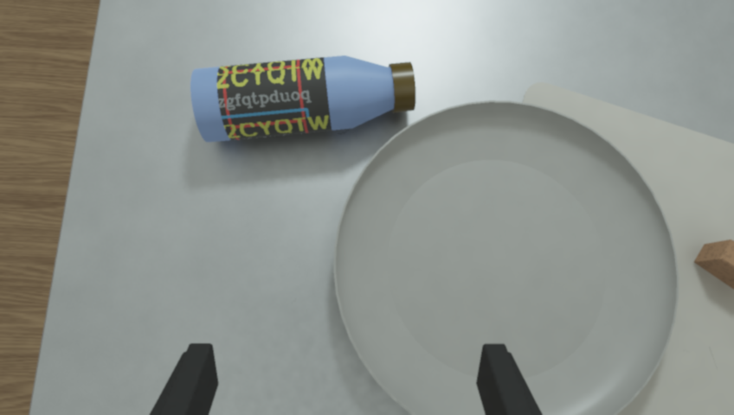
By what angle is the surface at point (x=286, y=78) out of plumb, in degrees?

84

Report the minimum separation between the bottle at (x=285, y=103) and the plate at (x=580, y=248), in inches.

0.3

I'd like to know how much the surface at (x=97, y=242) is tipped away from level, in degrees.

0

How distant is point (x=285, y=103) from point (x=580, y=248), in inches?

7.9

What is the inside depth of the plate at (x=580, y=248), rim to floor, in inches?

0.8

